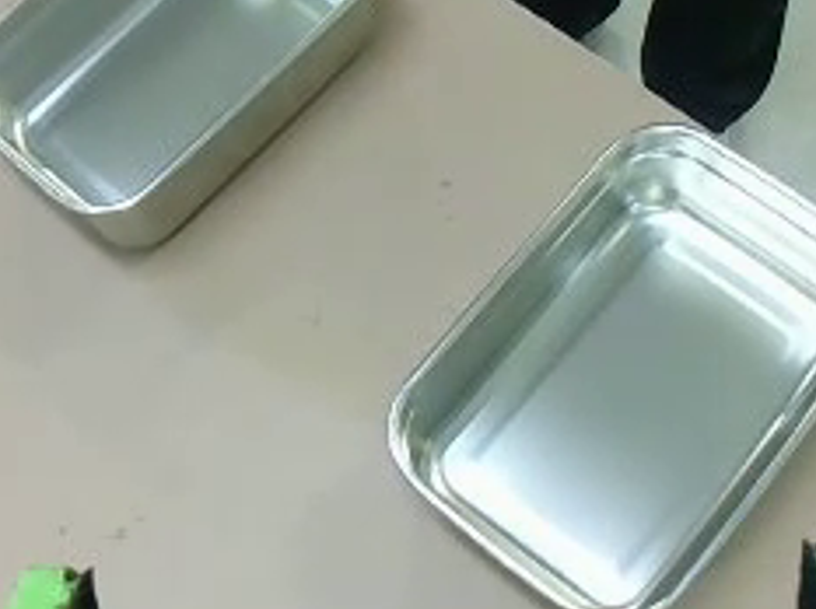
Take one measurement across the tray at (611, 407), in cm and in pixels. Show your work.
Actual size ≈ 18.4 cm
Opposite edges: (493, 550), (788, 190)
Size in the image = sqrt((788 - 493)^2 + (550 - 190)^2) = 465 px
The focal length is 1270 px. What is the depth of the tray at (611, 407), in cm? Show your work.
Depth = focal length * actual size / size in the image = 1270 * 18.4 / 465 = 50.3 cm
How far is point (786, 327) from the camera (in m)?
0.516
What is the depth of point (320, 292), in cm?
54.8
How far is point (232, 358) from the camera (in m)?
0.539
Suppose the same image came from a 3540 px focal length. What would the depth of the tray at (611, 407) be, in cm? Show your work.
Depth = focal length * actual size / size in the image = 3540 * 18.4 / 465 = 140.1 cm
